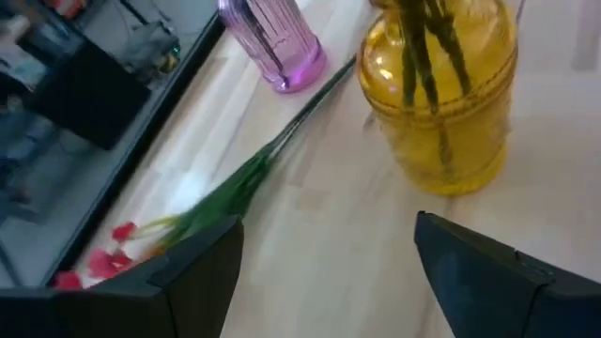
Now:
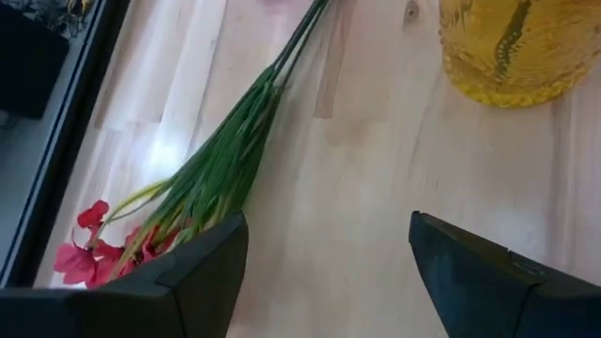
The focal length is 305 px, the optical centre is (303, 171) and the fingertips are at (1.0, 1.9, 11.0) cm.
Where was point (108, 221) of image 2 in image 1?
[133, 238]
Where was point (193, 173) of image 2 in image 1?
[196, 213]
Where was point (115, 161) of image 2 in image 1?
[150, 195]
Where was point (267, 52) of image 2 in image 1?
[270, 132]
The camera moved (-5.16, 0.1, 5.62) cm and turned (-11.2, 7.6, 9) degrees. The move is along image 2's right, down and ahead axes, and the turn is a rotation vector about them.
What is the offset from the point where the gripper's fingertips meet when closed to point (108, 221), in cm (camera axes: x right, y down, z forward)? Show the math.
In image 1: (133, 238)
Lens distortion: small, but there's too little parallax to triangulate reliably
Depth ≈ 22.6 cm
Right of the camera ≈ -14.6 cm
Down from the camera ≈ 3.7 cm
From the fingertips = (right, down, depth) - fingertips = (-14.6, 3.7, 22.6) - (1.0, 1.9, 11.0) = (-15.6, 1.8, 11.6) cm
If I closed now, would that point be between the fingertips? no
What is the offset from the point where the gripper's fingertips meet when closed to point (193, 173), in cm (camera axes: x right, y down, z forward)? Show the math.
In image 1: (196, 213)
Lens distortion: small
With the camera's turn undone = (196, 213) rotated by (11.2, -7.6, -9) degrees = (154, 174)
Disparity in x = 154 - 193 = -39 px
Pixels from centre = 154 - 303 = -149 px
Depth = (focal length × move right - pixels from centre × move ahead) / disparity = (305 × (-5.16) - (-149) × 5.62) / (-39) = (-1573.8 - (-837.38)) / (-39) = -736.42 / (-39) = 18.9 cm
Right of the camera = (x - centre x) × depth / focal length = (193 - 303) × 18.9 / 305 = -6.8 cm
Down from the camera = (y - centre y) × depth / focal length = (173 - 171) × 18.9 / 305 = 0.1 cm
From the fingertips = (right, down, depth) - fingertips = (-6.8, 0.1, 18.9) - (1.0, 1.9, 11.0) = (-7.8, -1.8, 7.9) cm
If I closed now, would that point be between the fingertips? no
